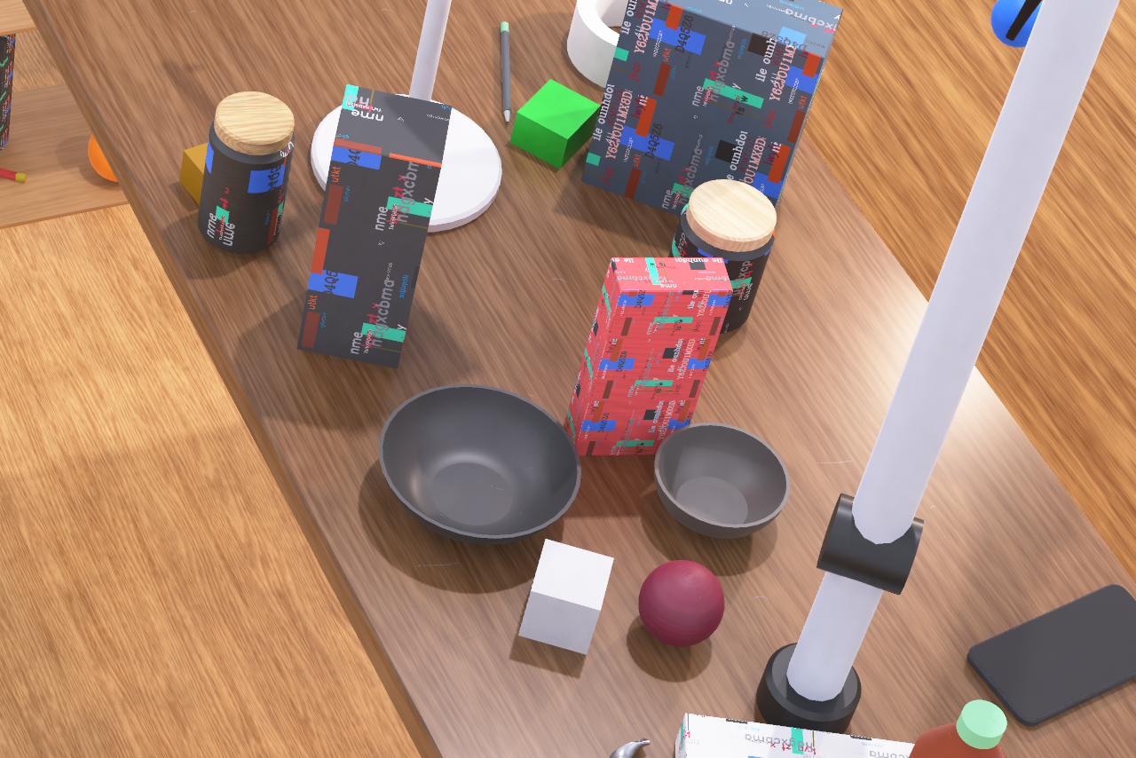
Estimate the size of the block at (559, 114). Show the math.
True size ≈ 6.5 cm
Edge pixels: (537, 156), (572, 91)
Size in pixels = √((572 − 537)² + (156 − 91)²) = 74 px
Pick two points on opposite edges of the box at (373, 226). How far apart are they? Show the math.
True size ≈ 7.8 cm
Edge pixels: (320, 216), (425, 237)
Size in pixels = √((425 − 320)² + (237 − 216)²) = 107 px
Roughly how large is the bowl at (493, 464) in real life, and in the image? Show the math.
True size ≈ 14.7 cm
Edge pixels: (381, 464), (579, 464)
Size in pixels = 579 − 381 = 198 px
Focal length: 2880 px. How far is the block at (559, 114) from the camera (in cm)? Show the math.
Distance from the camera = focal length × true size ÷ size in pixels = 2880 × 6.5 ÷ 74 = 253.0 cm
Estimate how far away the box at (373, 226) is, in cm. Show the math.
Distance from the camera = focal length × true size ÷ size in pixels = 2880 × 7.8 ÷ 107 = 209.9 cm
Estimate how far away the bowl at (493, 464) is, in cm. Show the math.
Distance from the camera = focal length × true size ÷ size in pixels = 2880 × 14.7 ÷ 198 = 213.8 cm
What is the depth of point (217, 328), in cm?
221.1
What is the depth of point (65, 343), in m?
3.218
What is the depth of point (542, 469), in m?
2.153
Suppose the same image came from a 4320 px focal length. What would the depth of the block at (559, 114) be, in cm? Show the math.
Distance from the camera = focal length × true size ÷ size in pixels = 4320 × 6.5 ÷ 74 = 379.5 cm
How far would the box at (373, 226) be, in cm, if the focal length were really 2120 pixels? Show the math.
Distance from the camera = focal length × true size ÷ size in pixels = 2120 × 7.8 ÷ 107 = 154.5 cm
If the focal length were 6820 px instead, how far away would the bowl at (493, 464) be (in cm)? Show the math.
Distance from the camera = focal length × true size ÷ size in pixels = 6820 × 14.7 ÷ 198 = 506.3 cm
